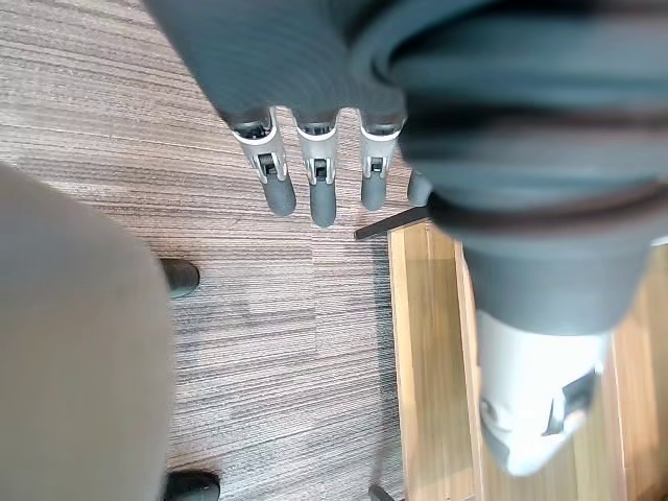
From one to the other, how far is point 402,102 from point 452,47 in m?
0.027

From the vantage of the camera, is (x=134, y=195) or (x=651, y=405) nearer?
(x=651, y=405)

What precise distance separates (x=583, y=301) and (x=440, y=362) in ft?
1.867

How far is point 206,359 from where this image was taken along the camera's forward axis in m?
0.519

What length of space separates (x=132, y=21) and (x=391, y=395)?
0.836 meters

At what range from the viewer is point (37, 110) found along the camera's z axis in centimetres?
44.1

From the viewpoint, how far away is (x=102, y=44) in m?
0.485

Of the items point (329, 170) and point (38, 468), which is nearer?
point (38, 468)

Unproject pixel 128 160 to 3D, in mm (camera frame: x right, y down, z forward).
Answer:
(-341, -156, 489)

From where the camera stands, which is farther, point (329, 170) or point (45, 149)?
point (45, 149)

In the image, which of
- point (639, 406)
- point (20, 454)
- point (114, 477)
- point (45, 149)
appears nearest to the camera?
point (20, 454)

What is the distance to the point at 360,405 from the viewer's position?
64.0 centimetres

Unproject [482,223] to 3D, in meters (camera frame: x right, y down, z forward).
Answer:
(0.027, -0.007, 0.061)

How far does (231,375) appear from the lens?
0.535 metres

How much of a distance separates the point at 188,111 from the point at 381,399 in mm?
662

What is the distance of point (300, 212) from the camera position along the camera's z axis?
24.25 inches

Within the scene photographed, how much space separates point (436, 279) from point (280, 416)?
0.385m

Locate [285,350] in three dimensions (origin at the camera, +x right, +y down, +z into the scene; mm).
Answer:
(-112, 168, 581)

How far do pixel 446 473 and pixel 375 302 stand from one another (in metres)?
0.335

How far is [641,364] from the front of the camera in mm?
278

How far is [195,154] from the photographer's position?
535mm

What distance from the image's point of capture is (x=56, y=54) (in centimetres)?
45.7

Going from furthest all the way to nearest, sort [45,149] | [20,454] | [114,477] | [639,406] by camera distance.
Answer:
[45,149]
[639,406]
[114,477]
[20,454]
